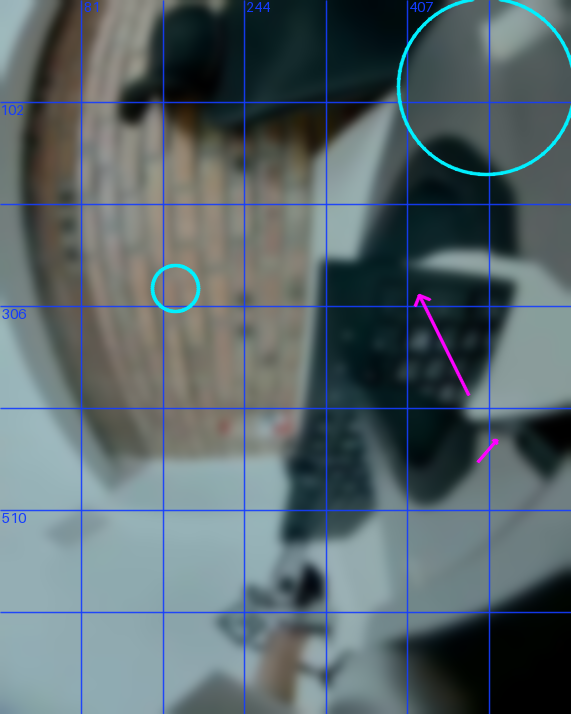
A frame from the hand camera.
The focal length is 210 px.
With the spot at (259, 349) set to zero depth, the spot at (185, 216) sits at -19.1 cm.
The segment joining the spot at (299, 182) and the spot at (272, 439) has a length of 74.0 cm.
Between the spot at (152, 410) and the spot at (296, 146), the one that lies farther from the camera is the spot at (152, 410).
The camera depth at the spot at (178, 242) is 35.6 cm.
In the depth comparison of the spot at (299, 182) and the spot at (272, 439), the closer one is the spot at (299, 182).
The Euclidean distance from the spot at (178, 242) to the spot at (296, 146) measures 31.9 cm.
